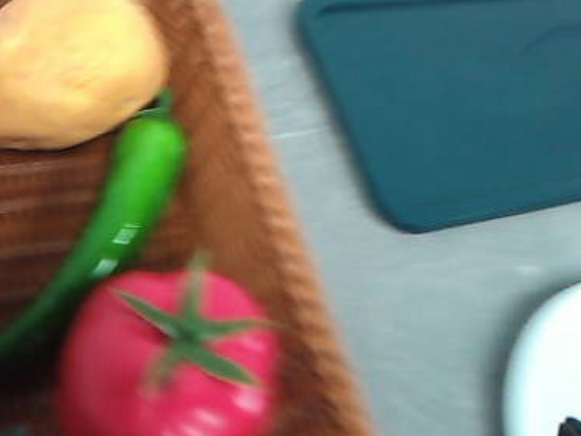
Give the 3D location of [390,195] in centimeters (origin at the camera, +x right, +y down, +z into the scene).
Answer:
(5.4, -1.2, 38.2)

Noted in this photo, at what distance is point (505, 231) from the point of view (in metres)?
0.396

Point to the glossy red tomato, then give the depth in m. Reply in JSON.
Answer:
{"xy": [168, 381], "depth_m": 0.229}

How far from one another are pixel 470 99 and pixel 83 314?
0.281 meters

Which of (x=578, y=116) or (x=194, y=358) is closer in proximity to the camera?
(x=194, y=358)

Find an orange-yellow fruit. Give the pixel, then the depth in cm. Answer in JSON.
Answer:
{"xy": [58, 65], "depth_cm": 29.4}

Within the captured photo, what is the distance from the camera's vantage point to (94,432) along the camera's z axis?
0.226m

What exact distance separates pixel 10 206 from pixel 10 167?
0.020 meters

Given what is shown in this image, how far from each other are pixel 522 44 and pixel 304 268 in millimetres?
273

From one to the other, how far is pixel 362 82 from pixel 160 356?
0.793 feet

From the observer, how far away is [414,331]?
0.351 metres

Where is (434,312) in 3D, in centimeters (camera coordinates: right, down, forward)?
(7.3, 4.8, 35.9)

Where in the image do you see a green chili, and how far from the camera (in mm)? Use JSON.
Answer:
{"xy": [115, 229], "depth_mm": 296}

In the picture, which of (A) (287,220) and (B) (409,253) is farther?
(B) (409,253)

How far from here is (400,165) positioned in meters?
0.396

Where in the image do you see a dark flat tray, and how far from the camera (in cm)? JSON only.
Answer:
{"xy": [505, 99], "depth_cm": 44.2}

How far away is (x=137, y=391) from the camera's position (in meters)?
0.226

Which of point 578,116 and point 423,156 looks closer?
point 423,156

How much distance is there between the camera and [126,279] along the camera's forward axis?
0.255 meters

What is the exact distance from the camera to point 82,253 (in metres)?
0.289

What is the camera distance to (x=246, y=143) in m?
0.306

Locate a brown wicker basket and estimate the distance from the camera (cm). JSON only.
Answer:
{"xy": [317, 348], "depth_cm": 26.7}
